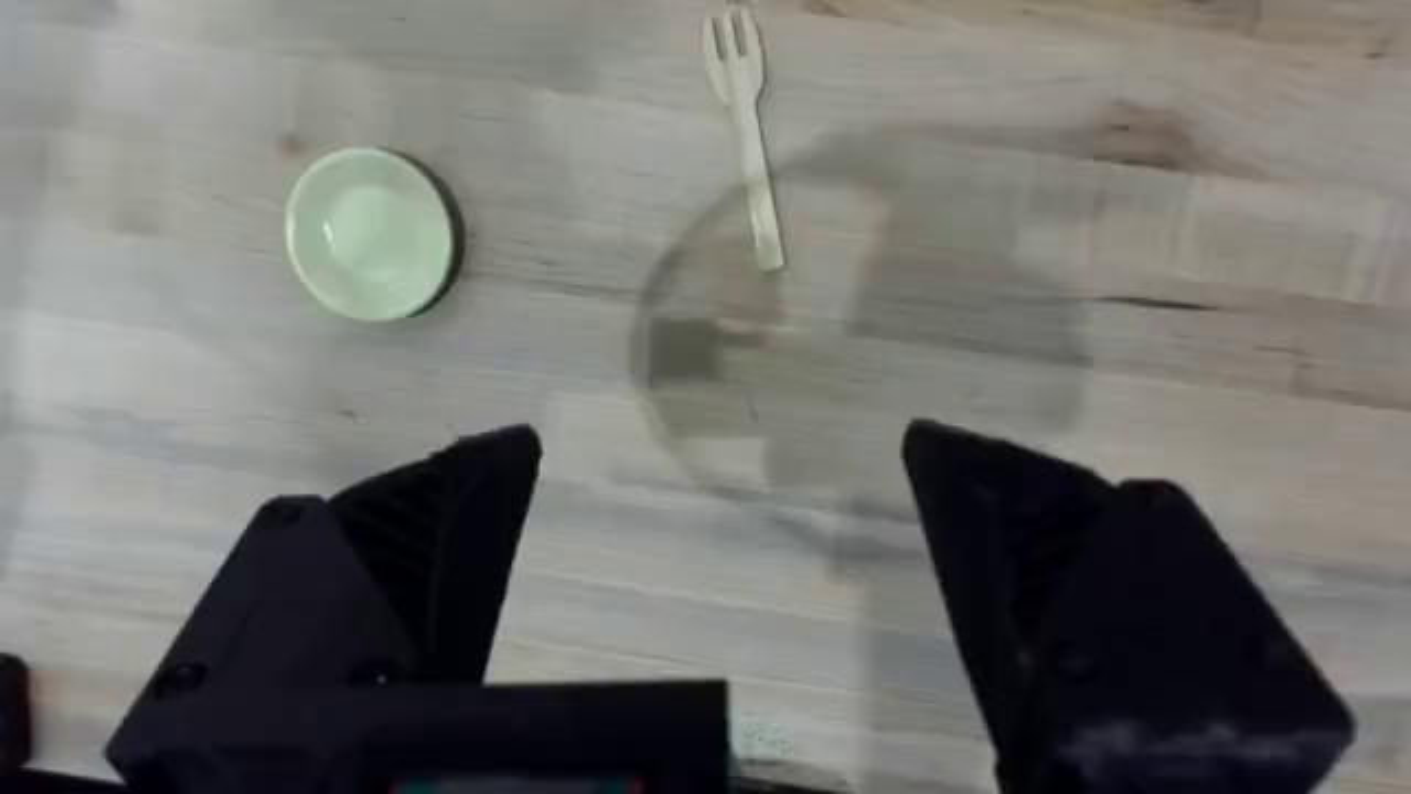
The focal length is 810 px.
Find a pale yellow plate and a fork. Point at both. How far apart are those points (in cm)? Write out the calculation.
Pale yellow plate: pixel (369, 234), depth ≈ 38.1 cm
Fork: pixel (733, 31), depth ≈ 35.3 cm
Difference across the image ≈ 19.1 cm
Depth difference = 38.1 − 35.3 = 2.8 cm
Distance = √(difference across the image² + depth difference²) = √(19.1² + 2.8²) = 19.3 cm
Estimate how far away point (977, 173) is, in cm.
36.0
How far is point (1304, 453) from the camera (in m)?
0.375
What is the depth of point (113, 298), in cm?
40.3
